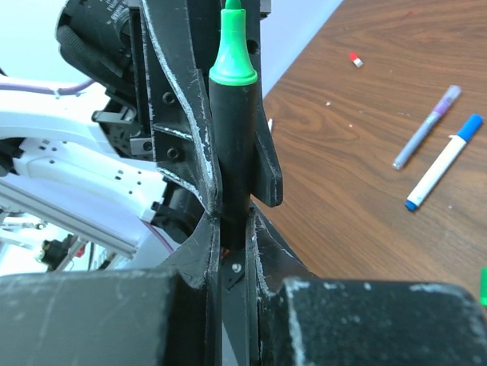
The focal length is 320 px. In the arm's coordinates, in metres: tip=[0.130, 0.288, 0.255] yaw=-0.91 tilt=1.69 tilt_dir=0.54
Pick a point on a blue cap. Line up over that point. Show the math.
Blue cap: at (475, 121)
Going straight down, the gripper lands at: (234, 216)
Offset right in the picture ≈ 0.139 m
Offset up in the picture ≈ 0.191 m
Picture right, in the arm's axes = (cos(yaw), sin(yaw)) = (cos(-0.91), sin(-0.91)) = (0.614, -0.790)
Picture up, in the arm's axes = (-sin(yaw), cos(yaw)) = (0.790, 0.614)
Move = offset right × picture right + offset up × picture up = 0.139 × (0.614, -0.790) + 0.191 × (0.790, 0.614) = (0.236, 0.007) m
Target = tip + move = (0.130, 0.288) + (0.236, 0.007) = (0.366, 0.295) m
Distance to move = √(0.236² + 0.007²) = 0.236 m
Lined up already (within 0.02 m)? 0.236 ≥ 0.02, so no
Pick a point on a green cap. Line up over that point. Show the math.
Green cap: at (232, 70)
Going straight down, the gripper lands at: (234, 216)
Offset right in the picture ≈ 0.051 m
Offset up in the picture ≈ -0.003 m
Picture right, in the arm's axes = (cos(yaw), sin(yaw)) = (cos(-0.91), sin(-0.91)) = (0.614, -0.790)
Picture up, in the arm's axes = (-sin(yaw), cos(yaw)) = (0.790, 0.614)
Move = offset right × picture right + offset up × picture up = 0.051 × (0.614, -0.790) + (-0.003) × (0.790, 0.614) = (0.029, -0.042) m
Target = tip + move = (0.130, 0.288) + (0.029, -0.042) = (0.159, 0.246) m
Distance to move = √(0.029² + (-0.042)²) = 0.051 m
Lined up already (within 0.02 m)? 0.051 ≥ 0.02, so no
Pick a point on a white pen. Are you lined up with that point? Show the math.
White pen: at (459, 141)
Going straight down, the gripper lands at: (234, 216)
Offset right in the picture ≈ 0.116 m
Offset up in the picture ≈ 0.177 m
Picture right, in the arm's axes = (cos(yaw), sin(yaw)) = (cos(-0.91), sin(-0.91)) = (0.614, -0.790)
Picture up, in the arm's axes = (-sin(yaw), cos(yaw)) = (0.790, 0.614)
Move = offset right × picture right + offset up × picture up = 0.116 × (0.614, -0.790) + 0.177 × (0.790, 0.614) = (0.211, 0.017) m
Target = tip + move = (0.130, 0.288) + (0.211, 0.017) = (0.341, 0.305) m
Distance to move = √(0.211² + 0.017²) = 0.212 m
Lined up (within 0.02 m)? 0.212 ≥ 0.02, so no
